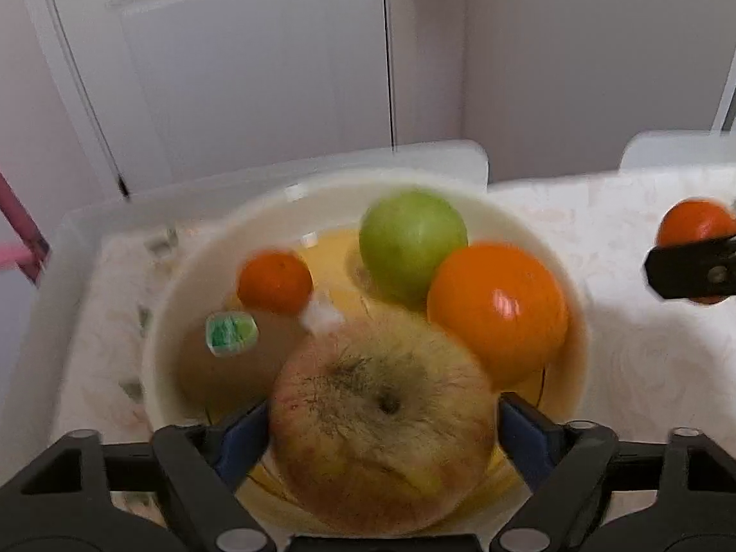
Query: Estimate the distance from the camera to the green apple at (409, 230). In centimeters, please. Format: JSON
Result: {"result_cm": 21}
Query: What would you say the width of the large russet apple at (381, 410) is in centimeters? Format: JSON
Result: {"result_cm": 6}
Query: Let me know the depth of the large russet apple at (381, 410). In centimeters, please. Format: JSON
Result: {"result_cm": 12}
